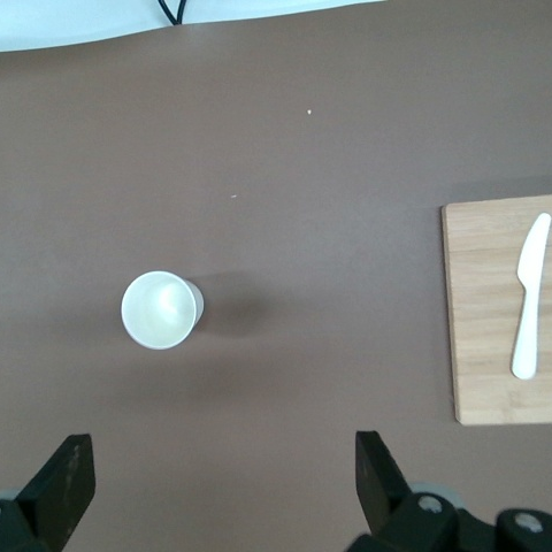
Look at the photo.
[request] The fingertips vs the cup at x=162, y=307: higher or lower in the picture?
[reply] lower
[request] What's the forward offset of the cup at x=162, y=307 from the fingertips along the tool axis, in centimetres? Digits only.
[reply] 32.3
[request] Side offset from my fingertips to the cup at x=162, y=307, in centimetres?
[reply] 8.5 left
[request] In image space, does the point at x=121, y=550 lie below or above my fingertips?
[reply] below
